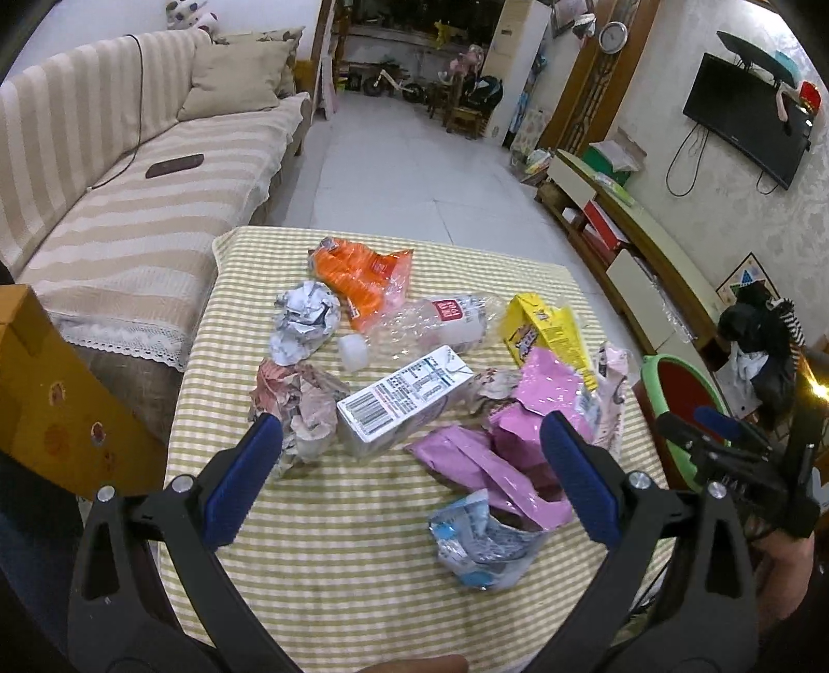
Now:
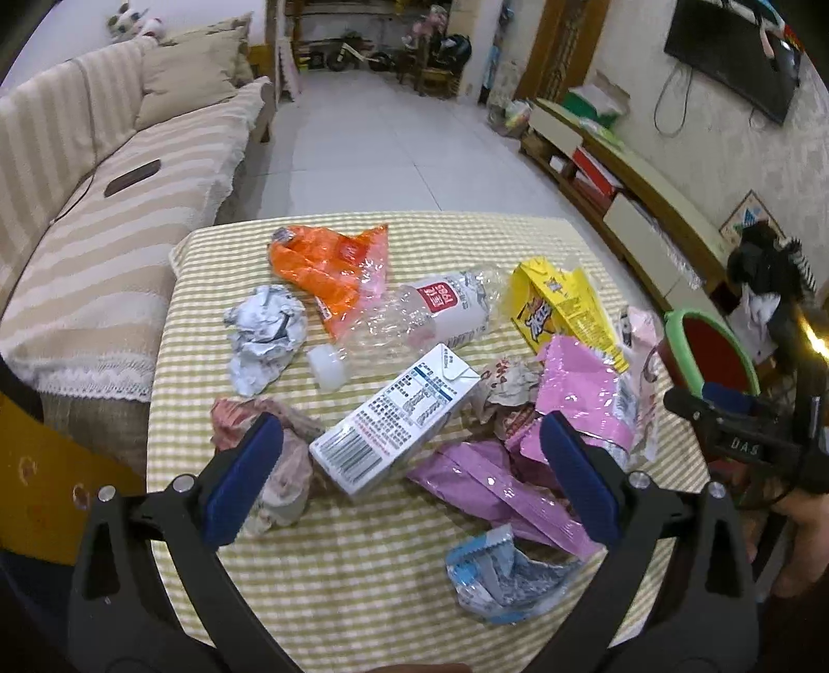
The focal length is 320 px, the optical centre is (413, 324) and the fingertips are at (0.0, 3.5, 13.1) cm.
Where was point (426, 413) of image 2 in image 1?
[430, 391]
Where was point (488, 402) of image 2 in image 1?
[478, 395]
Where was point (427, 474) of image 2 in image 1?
[422, 446]
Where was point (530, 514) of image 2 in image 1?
[505, 485]
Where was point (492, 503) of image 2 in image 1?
[474, 471]
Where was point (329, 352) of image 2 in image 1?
[358, 339]
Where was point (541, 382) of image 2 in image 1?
[519, 383]
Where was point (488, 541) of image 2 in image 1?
[467, 501]
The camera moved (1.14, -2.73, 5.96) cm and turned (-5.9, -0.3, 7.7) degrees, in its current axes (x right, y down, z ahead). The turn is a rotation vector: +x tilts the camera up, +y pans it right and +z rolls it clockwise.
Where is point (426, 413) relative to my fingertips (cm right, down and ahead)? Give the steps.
Match in image 1: (430, 391)
Lens distortion: small
With the camera's turn undone = (430, 391) rotated by (5.9, 0.3, -7.7) degrees = (438, 354)
Parallax in y = 354 − 413 = -59 px
Pixels from centre = 354 − 324 = 30 px
Depth = (focal length × move down − pixels from centre × move ahead) ÷ parallax = (320 × (-2.73) − 30 × 5.96) ÷ (-59) = (-873.6 − 178.8) ÷ (-59) = -1052.4 ÷ (-59) = 17.8 cm
Right of the camera ≈ 0.8 cm
Down from the camera ≈ 5.1 cm
Offset = (right, down, depth) − fingertips = (0.8, 5.1, 17.8) − (0.0, 3.5, 13.1) = (0.8, 1.6, 4.7) cm
If I closed now, would that point be between the fingertips? no
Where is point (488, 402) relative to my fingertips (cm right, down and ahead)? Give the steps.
Match in image 1: (478, 395)
Lens distortion: small
With the camera's turn undone = (478, 395) rotated by (5.9, 0.3, -7.7) degrees = (485, 352)
Parallax in y = 352 − 402 = -50 px
Pixels from centre = 352 − 324 = 28 px
Depth = (focal length × move down − pixels from centre × move ahead) ÷ parallax = (320 × (-2.73) − 28 × 5.96) ÷ (-50) = (-873.6 − 166.88) ÷ (-50) = -1040.48 ÷ (-50) = 20.8 cm
Right of the camera ≈ 5.1 cm
Down from the camera ≈ 5.3 cm
Offset = (right, down, depth) − fingertips = (5.1, 5.3, 20.8) − (0.0, 3.5, 13.1) = (5.1, 1.8, 7.7) cm
If I closed now, would that point be between the fingertips? no
